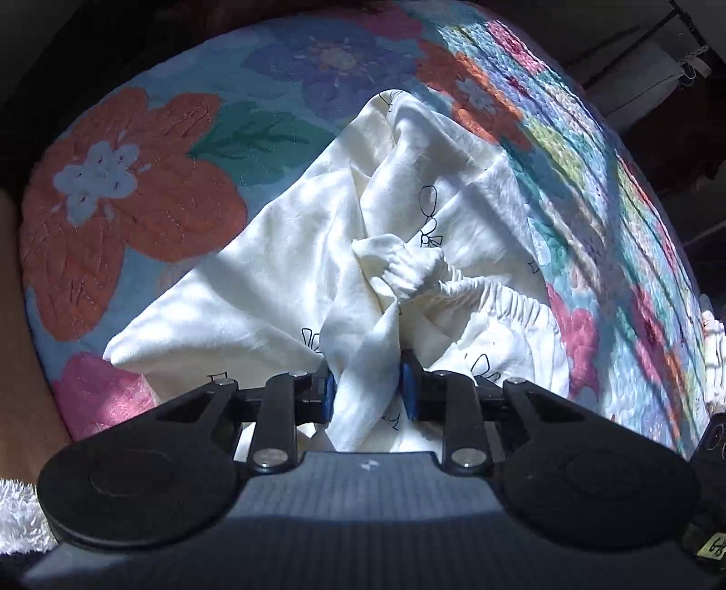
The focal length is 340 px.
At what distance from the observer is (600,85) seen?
809 millimetres

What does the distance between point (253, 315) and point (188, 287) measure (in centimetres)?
3.2

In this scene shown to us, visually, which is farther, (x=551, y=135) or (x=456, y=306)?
(x=551, y=135)

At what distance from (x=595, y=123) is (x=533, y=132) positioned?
1.202 feet

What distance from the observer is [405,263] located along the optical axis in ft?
0.465

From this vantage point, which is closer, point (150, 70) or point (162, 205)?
point (162, 205)

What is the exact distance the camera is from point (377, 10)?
0.315 meters

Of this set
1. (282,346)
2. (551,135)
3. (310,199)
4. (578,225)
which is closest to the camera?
(282,346)

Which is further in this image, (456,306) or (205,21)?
(205,21)

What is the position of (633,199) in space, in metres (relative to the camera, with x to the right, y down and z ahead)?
(0.540, -0.163, 0.515)

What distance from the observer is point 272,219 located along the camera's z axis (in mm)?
156

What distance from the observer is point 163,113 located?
0.172m

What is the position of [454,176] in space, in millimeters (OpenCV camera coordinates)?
(47, -55, 170)

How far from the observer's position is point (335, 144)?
20.2 cm

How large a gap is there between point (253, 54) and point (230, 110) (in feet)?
0.239

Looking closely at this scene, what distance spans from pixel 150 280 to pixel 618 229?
55.3 cm

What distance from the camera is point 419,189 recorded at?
16.4 cm

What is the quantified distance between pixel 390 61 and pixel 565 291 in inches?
10.68

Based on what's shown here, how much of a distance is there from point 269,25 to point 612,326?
46.3 cm

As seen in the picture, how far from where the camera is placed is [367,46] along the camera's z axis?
10.65 inches

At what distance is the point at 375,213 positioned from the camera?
16.6 centimetres

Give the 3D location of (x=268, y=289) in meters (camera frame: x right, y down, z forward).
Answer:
(-0.045, 0.004, 0.150)

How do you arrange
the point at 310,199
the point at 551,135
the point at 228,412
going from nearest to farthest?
the point at 228,412
the point at 310,199
the point at 551,135
